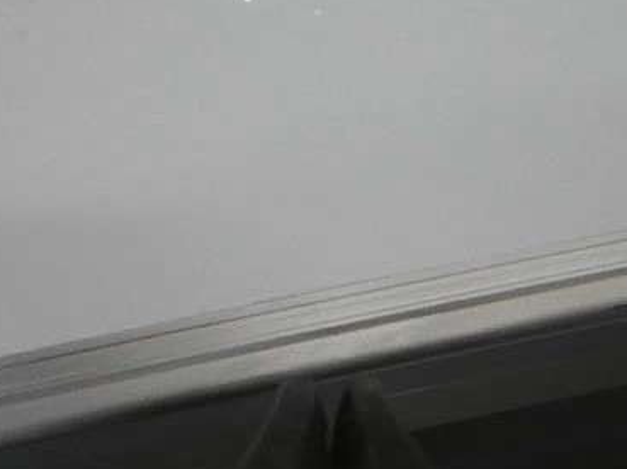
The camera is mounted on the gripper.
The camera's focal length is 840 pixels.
At what distance from the camera does pixel (242, 60) appear? Answer in a sentence.
Answer:
Relative to the camera, pixel (242, 60) sits at a depth of 20.7 centimetres.
Need depth of pixel (556, 340) from the camera. Answer in a sentence.
Answer:
In camera coordinates, pixel (556, 340) has a depth of 20.3 centimetres.
Say the depth of pixel (4, 169). Answer in a sentence.
Answer:
From the viewpoint of this photo, pixel (4, 169) is 20.2 centimetres away.
